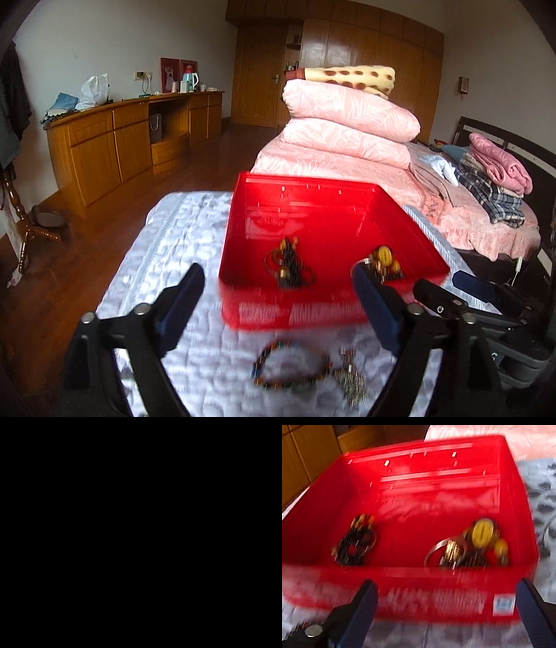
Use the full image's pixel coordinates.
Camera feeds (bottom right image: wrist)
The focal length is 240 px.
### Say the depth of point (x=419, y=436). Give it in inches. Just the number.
83.5

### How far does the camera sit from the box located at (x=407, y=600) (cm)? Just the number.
17.1

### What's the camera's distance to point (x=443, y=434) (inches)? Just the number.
29.1

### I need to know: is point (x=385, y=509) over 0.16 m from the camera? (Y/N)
Y

